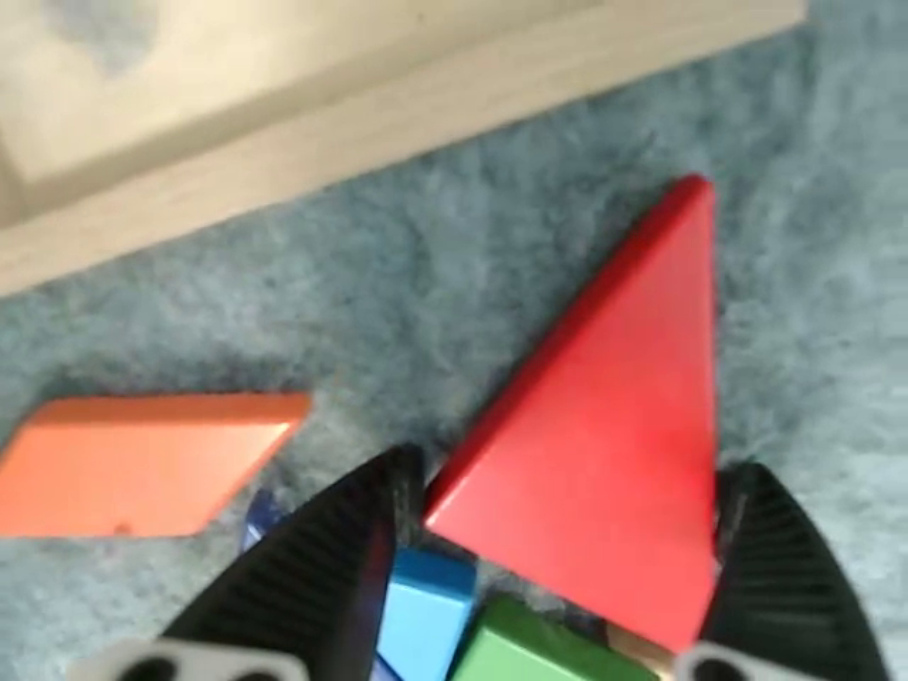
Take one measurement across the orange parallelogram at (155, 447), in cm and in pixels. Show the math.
Actual span ≈ 2.6 cm
Edge pixels: (154, 395), (157, 536)
Span in the image = √((157 - 154)² + (536 - 395)²) = 141 px
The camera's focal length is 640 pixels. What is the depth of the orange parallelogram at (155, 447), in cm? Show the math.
Depth = focal length × actual span / span in the image = 640 × 2.6 / 141 = 11.8 cm
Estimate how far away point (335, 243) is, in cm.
10.0
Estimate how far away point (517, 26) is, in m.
0.083
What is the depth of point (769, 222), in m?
0.094
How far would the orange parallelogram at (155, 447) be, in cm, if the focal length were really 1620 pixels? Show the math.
Depth = focal length × actual span / span in the image = 1620 × 2.6 / 141 = 29.9 cm
